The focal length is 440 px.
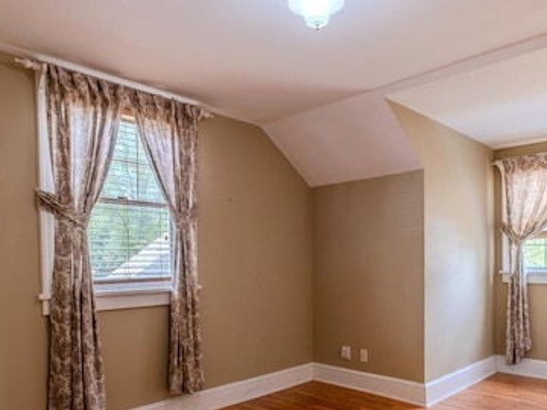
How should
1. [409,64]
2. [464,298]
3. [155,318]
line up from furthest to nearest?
[464,298]
[155,318]
[409,64]

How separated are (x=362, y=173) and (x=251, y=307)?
64.6 inches

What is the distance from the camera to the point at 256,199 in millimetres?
4202

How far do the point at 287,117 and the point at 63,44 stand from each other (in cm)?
186

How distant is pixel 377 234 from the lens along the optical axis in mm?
4039

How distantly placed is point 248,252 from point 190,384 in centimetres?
123

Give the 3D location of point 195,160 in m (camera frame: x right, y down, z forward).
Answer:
(-0.62, -0.36, 3.71)

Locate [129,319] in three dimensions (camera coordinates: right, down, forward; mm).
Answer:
(-1030, 847, 3329)

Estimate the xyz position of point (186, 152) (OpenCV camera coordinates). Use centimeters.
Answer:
(-67, -41, 363)

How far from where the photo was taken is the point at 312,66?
298 centimetres

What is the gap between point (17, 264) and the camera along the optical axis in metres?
2.91

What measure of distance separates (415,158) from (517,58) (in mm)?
1244

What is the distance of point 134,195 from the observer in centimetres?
345

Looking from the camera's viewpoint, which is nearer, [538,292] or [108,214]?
[108,214]

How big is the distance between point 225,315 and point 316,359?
1.26m

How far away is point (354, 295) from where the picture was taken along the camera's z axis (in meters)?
4.20

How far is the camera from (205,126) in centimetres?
389

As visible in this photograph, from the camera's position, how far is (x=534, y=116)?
3632 millimetres

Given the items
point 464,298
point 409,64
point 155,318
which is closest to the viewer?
point 409,64

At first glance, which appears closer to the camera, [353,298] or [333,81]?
[333,81]

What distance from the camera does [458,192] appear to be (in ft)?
13.5

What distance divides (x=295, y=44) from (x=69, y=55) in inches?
56.7
